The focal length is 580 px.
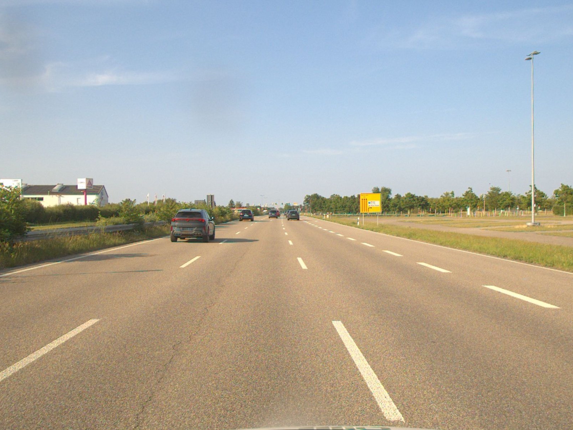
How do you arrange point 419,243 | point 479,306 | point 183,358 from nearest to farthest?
point 183,358
point 479,306
point 419,243

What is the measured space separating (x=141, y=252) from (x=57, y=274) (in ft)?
25.6

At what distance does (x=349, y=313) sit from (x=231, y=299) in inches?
93.8

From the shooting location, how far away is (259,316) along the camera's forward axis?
8639mm

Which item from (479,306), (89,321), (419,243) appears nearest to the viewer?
(89,321)

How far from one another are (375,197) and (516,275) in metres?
53.7

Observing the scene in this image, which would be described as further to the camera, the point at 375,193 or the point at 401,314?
the point at 375,193

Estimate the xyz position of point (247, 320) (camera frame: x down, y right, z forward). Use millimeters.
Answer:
(1421, -548, 8217)

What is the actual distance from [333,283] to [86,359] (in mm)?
7208

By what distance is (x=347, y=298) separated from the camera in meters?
10.5

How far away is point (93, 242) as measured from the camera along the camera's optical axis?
78.5 feet

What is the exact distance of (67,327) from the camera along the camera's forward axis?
7.82m

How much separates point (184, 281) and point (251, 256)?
7.38 m

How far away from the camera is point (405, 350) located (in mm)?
6530

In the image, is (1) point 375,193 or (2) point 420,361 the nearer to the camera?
(2) point 420,361

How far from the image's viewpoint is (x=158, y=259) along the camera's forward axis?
18.5 metres

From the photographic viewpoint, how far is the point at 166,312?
905cm

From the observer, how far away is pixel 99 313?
8.89m

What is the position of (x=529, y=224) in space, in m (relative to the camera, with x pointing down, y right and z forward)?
(1.12, 28.22, 65.85)

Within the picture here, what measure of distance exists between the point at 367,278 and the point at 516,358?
7.56 metres

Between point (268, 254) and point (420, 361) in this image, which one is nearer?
point (420, 361)

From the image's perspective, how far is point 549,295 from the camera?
1102 cm

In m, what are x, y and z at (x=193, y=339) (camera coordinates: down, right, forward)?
(1.43, -1.11, 7.05)
